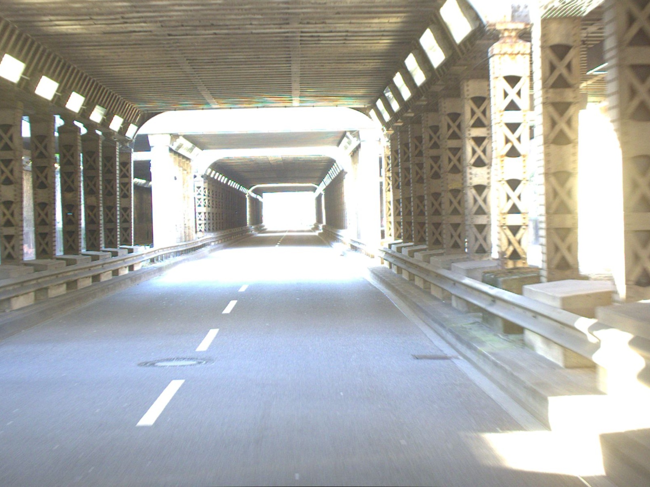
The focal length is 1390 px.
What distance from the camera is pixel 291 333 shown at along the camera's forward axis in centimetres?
1815

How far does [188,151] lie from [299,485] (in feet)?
158

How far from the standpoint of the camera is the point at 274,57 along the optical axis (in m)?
28.5

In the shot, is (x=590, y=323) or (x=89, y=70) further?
(x=89, y=70)

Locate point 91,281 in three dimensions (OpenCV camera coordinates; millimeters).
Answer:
(-4788, 783, 28456)

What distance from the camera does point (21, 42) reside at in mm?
22727

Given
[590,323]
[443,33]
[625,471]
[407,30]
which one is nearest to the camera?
[625,471]

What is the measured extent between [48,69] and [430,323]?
9848 mm

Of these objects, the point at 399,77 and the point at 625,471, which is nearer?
the point at 625,471

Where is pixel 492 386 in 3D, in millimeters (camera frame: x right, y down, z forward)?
(1537, 1305, 12813)

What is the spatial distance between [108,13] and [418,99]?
11556 mm

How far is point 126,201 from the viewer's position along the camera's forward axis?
3743 cm

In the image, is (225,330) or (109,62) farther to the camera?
(109,62)

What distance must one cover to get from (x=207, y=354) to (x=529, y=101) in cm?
530

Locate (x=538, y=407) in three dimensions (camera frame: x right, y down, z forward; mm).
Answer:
(1695, 1299, 11093)

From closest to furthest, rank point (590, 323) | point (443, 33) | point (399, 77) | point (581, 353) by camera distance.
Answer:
point (590, 323)
point (581, 353)
point (443, 33)
point (399, 77)

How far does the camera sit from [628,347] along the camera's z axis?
971 centimetres

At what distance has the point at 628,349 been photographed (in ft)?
32.4

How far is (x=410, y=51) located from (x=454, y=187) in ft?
9.36

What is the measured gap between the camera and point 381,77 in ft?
109

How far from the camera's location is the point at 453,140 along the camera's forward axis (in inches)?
958

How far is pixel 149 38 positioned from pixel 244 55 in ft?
11.4

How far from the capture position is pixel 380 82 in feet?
113
